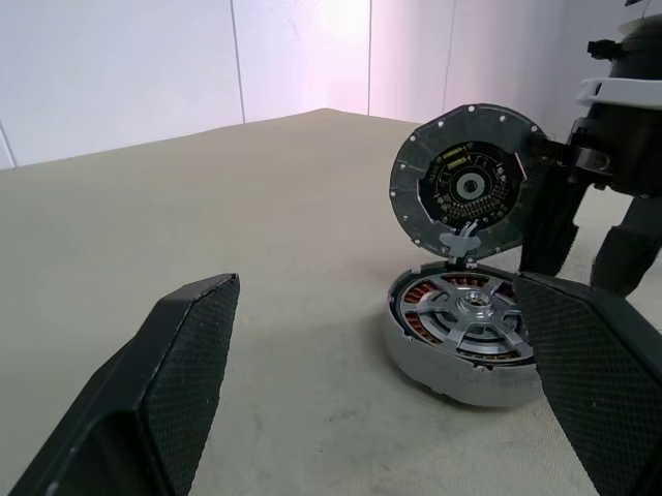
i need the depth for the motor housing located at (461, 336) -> 19.0 centimetres
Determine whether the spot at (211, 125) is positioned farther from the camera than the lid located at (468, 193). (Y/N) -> Y
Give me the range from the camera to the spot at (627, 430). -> 6.4 centimetres
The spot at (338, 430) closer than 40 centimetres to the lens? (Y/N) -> Y
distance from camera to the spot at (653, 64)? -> 15.8 centimetres
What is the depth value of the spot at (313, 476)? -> 15.9 centimetres
